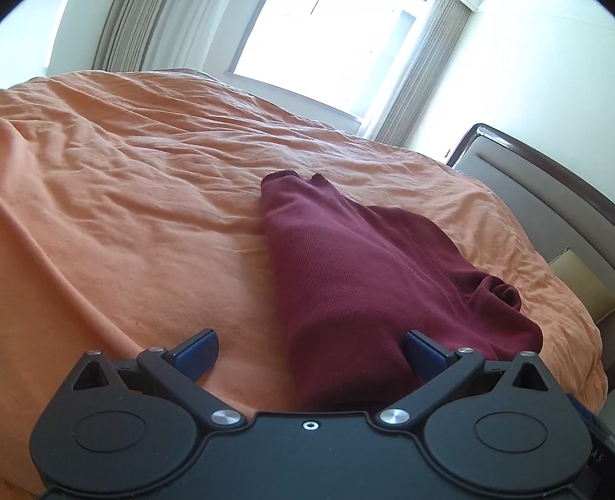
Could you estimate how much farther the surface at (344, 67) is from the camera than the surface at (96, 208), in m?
about 2.308 metres
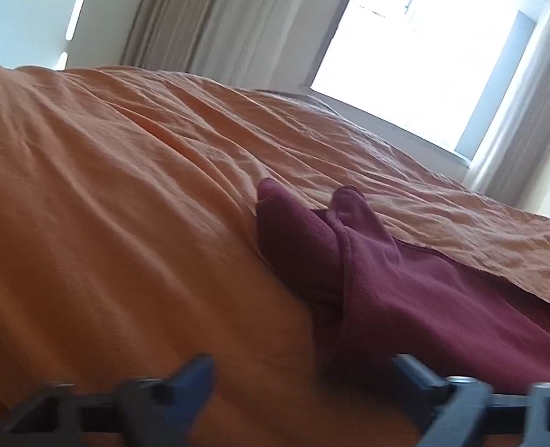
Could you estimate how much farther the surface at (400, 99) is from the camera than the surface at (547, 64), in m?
about 0.928 metres
